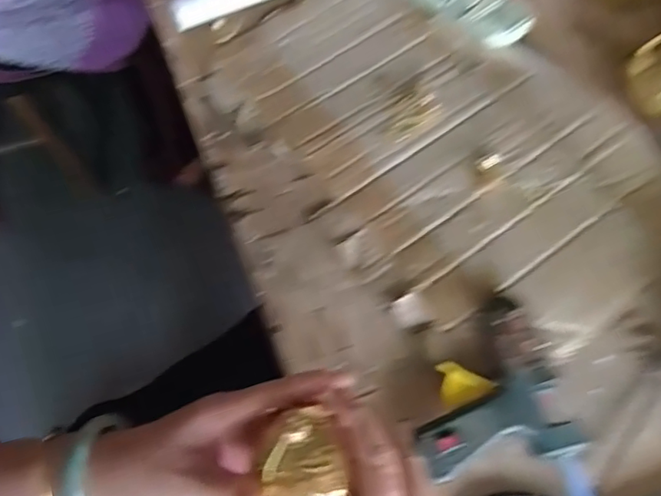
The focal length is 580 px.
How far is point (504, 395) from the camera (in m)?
0.389
